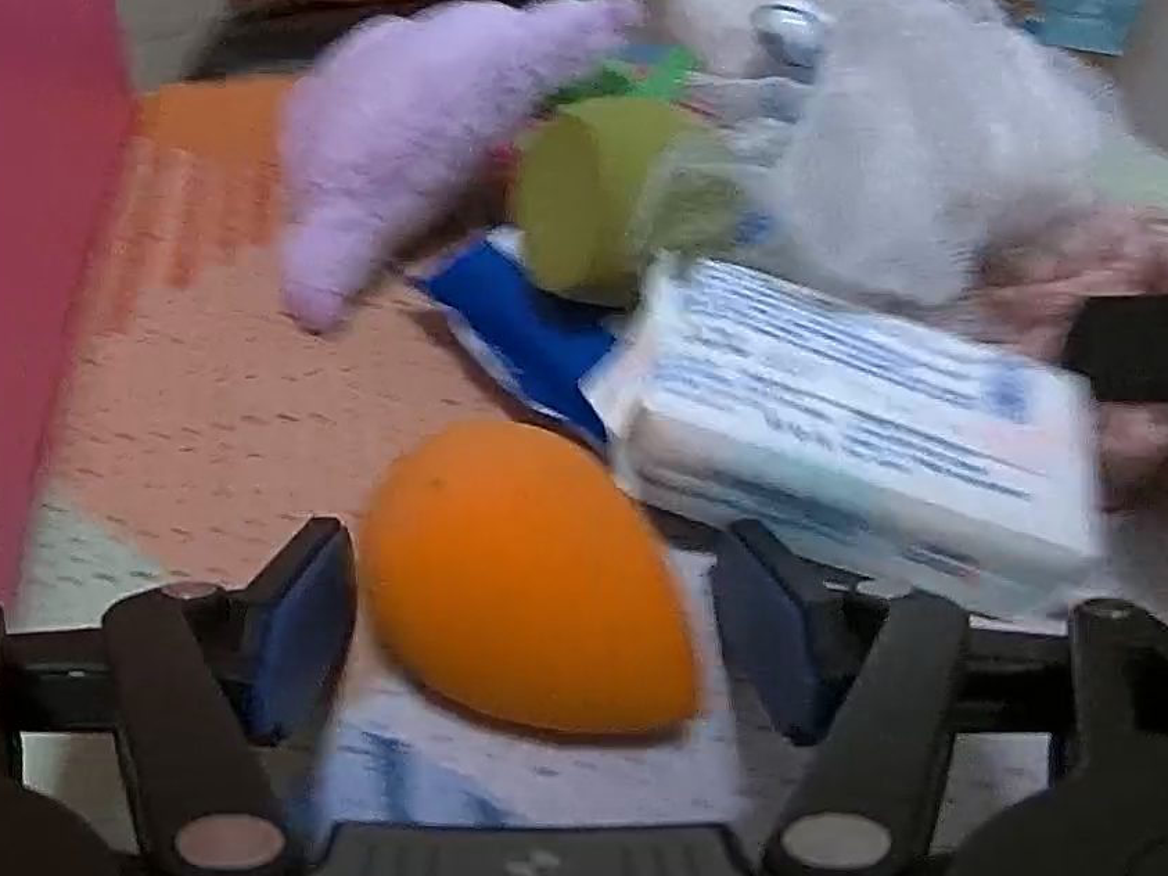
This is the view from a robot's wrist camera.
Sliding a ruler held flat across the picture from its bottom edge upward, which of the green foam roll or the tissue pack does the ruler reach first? The tissue pack.
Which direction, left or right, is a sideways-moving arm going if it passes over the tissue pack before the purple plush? Left.
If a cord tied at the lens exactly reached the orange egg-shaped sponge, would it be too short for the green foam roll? Yes.
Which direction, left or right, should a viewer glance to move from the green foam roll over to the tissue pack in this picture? Right.
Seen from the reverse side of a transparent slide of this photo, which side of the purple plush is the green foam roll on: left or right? Left.
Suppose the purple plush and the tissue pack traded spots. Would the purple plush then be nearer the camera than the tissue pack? Yes.
